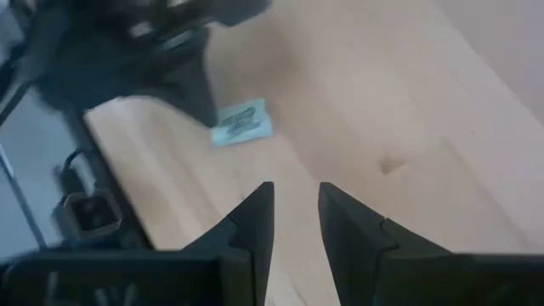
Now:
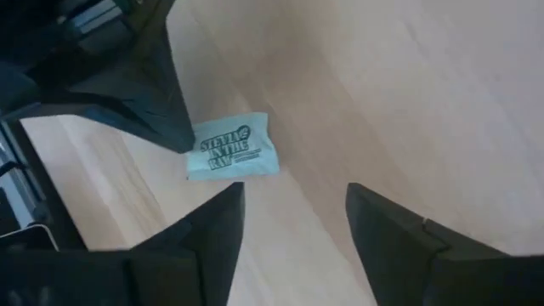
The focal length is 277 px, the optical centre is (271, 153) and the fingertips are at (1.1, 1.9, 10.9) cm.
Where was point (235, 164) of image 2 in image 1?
[244, 132]
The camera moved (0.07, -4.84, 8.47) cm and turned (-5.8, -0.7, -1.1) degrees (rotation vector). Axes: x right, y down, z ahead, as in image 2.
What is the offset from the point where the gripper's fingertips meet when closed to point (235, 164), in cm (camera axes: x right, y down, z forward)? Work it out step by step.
In image 1: (244, 132)
Lens distortion: small
Corrected for the turn = (244, 132) rotated by (5.8, 0.7, 1.1) degrees = (248, 103)
Parallax in y = 103 - 164 = -61 px
Pixels from centre = 103 - 153 = -50 px
Depth = (focal length * move down - pixels from centre * move ahead) / parallax = (277 * (-4.84) - (-50) * 8.47) / (-61) = (-1340.68 - (-423.5)) / (-61) = -917.18 / (-61) = 15.0 cm
Right of the camera = (x - centre x) * depth / focal length = (235 - 271) * 15.0 / 277 = -1.9 cm
Down from the camera = (y - centre y) * depth / focal length = (164 - 153) * 15.0 / 277 = 0.6 cm
From the fingertips = (right, down, depth) - fingertips = (-1.9, 0.6, 15.0) - (1.1, 1.9, 10.9) = (-3.0, -1.3, 4.1) cm
Between the fingers? no
